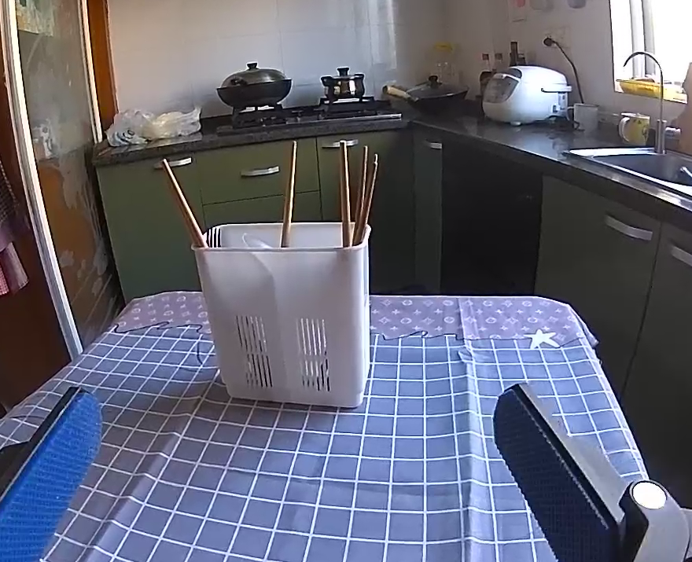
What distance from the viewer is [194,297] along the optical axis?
667 millimetres

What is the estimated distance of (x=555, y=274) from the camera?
113.1 cm

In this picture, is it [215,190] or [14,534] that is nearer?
[14,534]

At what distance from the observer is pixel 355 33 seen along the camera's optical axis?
2.193 meters

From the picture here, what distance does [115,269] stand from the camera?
1903 mm

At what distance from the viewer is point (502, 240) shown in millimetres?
1369

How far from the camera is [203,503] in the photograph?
33.0cm

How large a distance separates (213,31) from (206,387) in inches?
81.99

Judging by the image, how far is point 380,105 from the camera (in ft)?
6.762

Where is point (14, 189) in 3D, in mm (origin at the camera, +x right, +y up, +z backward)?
(-928, 253, -1117)

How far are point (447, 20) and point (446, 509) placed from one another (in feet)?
8.301

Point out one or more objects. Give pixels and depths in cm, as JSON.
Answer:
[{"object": "blue checked cloth", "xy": [296, 527], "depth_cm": 31.1}]

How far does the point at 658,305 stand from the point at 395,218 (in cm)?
136.5

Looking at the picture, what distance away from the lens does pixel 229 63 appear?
2.103 m

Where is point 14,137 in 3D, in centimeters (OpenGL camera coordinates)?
(-88.6, 38.4, -104.2)

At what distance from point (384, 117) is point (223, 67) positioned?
0.842m

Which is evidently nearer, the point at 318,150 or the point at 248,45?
the point at 318,150

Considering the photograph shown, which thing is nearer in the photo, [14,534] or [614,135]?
[14,534]
